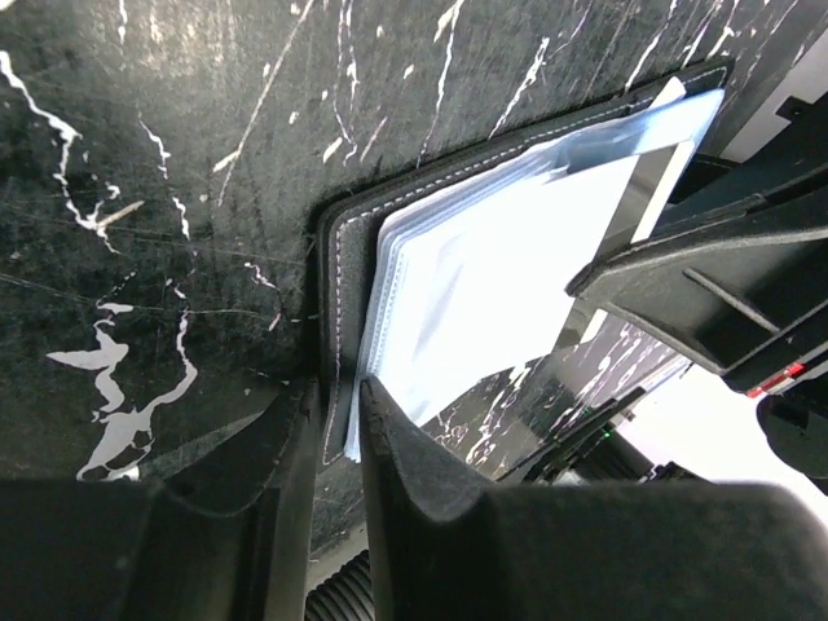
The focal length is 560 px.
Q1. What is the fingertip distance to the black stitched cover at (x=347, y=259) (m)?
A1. 0.044 metres.

